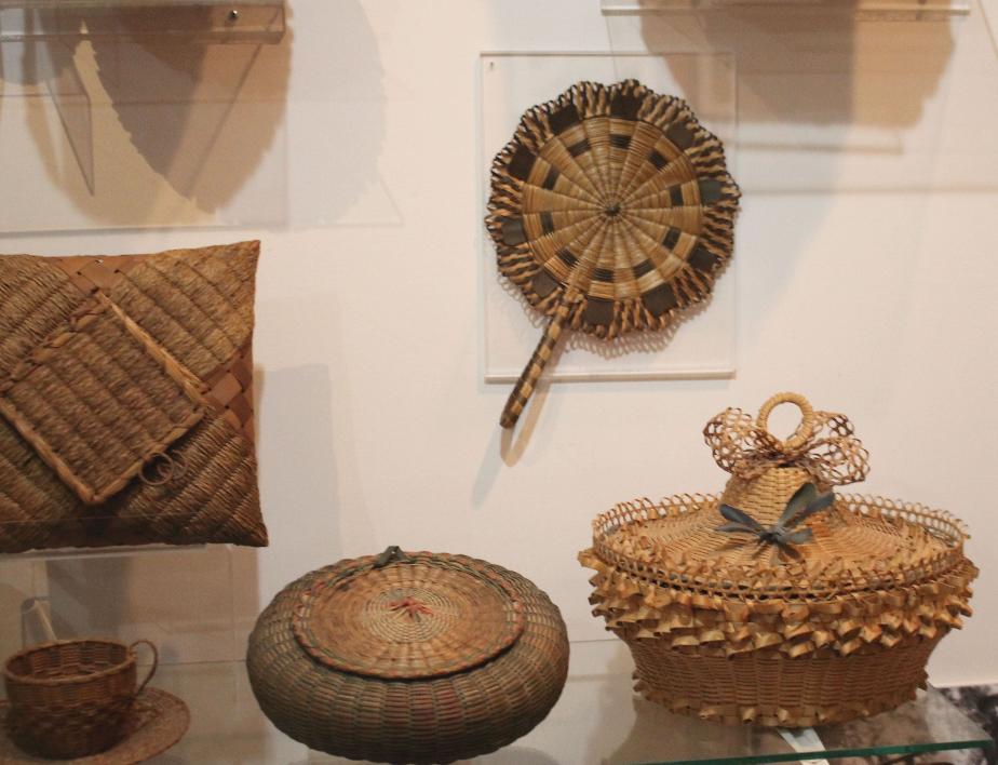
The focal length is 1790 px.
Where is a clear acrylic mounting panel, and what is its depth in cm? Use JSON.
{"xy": [509, 305], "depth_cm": 137.2}
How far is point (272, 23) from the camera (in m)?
1.334
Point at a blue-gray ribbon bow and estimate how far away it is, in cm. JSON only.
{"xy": [785, 522], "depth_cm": 117.7}
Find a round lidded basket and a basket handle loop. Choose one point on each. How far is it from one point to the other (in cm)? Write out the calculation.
Round lidded basket: at (781, 581), depth ≈ 113.2 cm
Basket handle loop: at (801, 426), depth ≈ 122.4 cm
Offset across the image ≈ 10.0 cm
Depth offset = 122.4 − 113.2 = 9.2 cm
Straight-line distance = √(offset across the image² + depth offset²) = √(10.0² + 9.2²) = 13.6 cm
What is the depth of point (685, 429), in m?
1.399
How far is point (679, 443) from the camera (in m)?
1.400
